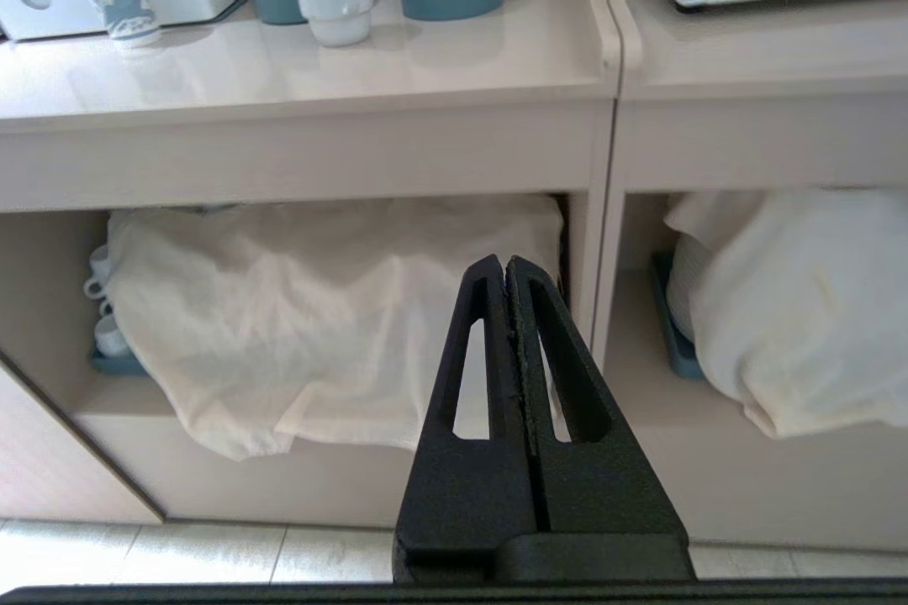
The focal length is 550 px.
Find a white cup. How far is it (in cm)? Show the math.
Location: (111, 343)
Edge pixels: (99, 319), (117, 356)
Size in the image = √((117 - 99)² + (356 - 319)²) = 41 px
Actual size ≈ 6.9 cm
Depth = focal length · actual size / size in the image = 550 · 6.9 / 41 = 92.6 cm
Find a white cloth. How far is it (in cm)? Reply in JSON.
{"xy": [283, 301], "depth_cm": 78.7}
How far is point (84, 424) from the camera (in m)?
0.90
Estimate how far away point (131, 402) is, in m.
0.89
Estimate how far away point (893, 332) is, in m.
0.69
